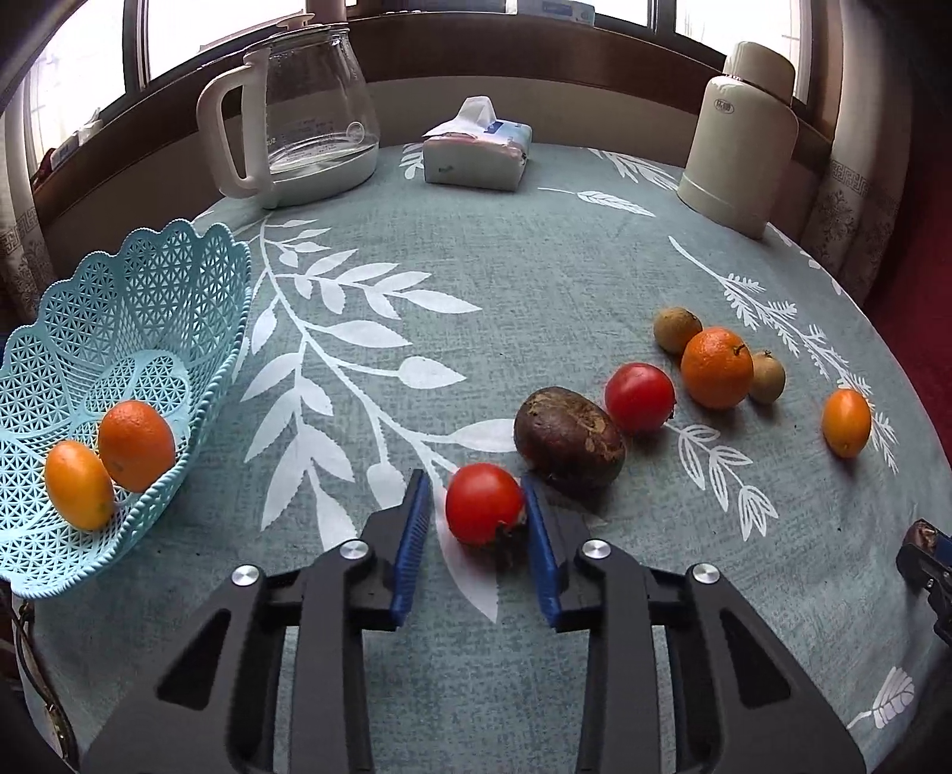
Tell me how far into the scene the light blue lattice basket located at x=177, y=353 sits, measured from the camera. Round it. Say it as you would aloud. Sixteen centimetres
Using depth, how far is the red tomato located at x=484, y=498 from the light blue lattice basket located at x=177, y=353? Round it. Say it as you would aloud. Nineteen centimetres
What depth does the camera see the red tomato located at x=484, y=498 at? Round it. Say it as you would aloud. Eleven centimetres
